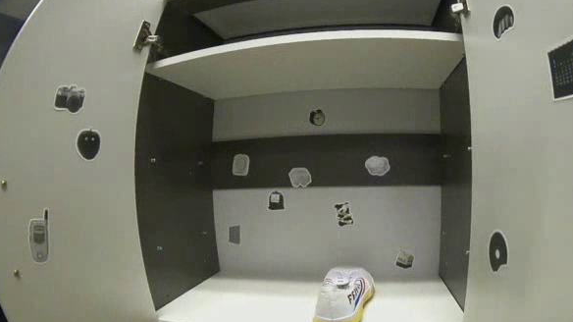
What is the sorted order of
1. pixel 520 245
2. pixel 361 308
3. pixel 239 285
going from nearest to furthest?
pixel 520 245, pixel 361 308, pixel 239 285

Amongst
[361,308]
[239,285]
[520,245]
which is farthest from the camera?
[239,285]

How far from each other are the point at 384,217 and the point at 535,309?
0.46m

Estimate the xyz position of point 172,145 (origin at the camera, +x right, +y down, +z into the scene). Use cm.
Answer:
(-20.9, -3.8, 54.6)

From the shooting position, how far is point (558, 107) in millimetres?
141

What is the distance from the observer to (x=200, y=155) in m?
0.65

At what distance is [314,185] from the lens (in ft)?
2.10

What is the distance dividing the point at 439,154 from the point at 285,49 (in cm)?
38.3

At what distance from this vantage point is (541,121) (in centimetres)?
16.5

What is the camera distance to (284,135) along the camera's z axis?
0.66m

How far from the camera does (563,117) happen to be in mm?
136

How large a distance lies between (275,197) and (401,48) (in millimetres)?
415

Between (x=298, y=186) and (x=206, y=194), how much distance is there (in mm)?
202

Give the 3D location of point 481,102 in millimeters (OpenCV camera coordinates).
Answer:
(201, -81, 285)

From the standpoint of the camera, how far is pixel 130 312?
369 mm

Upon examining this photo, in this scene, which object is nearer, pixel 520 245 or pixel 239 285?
pixel 520 245

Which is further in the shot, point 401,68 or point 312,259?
point 312,259

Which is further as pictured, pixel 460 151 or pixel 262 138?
pixel 262 138

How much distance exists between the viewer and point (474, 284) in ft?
0.90

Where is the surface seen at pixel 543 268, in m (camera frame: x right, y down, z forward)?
(0.170, 0.077, 0.146)

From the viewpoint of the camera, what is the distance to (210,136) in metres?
0.69

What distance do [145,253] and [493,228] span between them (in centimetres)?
48.0

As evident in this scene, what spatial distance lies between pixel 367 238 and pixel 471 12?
50.6 centimetres
